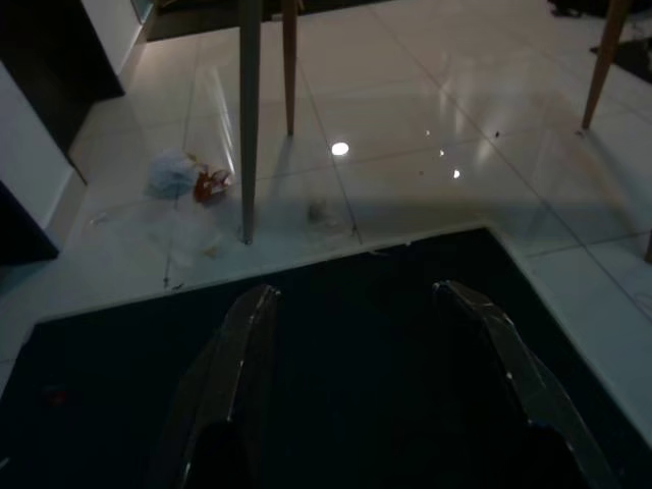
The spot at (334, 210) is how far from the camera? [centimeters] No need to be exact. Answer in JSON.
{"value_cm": 121}

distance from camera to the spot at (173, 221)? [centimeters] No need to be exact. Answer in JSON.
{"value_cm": 123}

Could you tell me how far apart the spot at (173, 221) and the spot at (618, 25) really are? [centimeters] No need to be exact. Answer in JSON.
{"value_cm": 134}

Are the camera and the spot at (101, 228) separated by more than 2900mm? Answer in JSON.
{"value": false}

